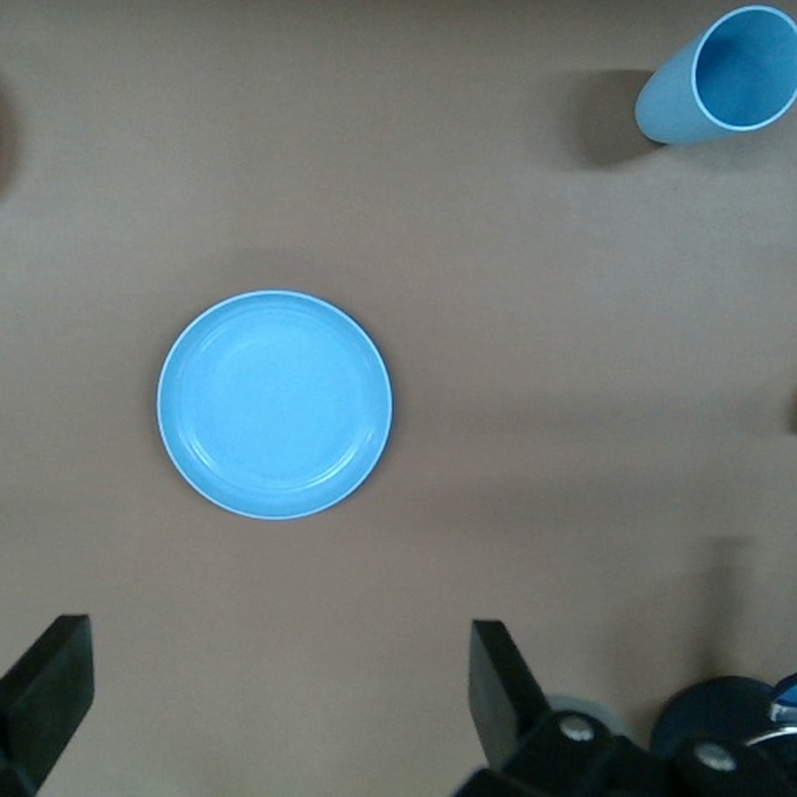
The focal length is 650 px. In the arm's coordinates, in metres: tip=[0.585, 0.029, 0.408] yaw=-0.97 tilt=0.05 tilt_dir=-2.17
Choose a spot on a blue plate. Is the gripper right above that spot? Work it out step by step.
Blue plate: pixel (274, 404)
Spot straight below the gripper: (304, 396)
Gap right in the picture ≈ -0.027 m
Gap up in the picture ≈ -0.007 m
Picture right, in the arm's axes = (cos(yaw), sin(yaw)) = (cos(-0.97), sin(-0.97)) = (0.565, -0.825)
Picture up, in the arm's axes = (-sin(yaw), cos(yaw)) = (0.825, 0.565)
Move = gap right * picture right + gap up * picture up = -0.027 * (0.565, -0.825) + (-0.007) * (0.825, 0.565) = (-0.021, 0.018) m
New position = tip + move = (0.585, 0.029) + (-0.021, 0.018) = (0.564, 0.047) m
Distance to move = sqrt((-0.021)^2 + 0.018^2) = 0.028 m
Lined up (within 0.02 m)? 0.028 >= 0.02, so no
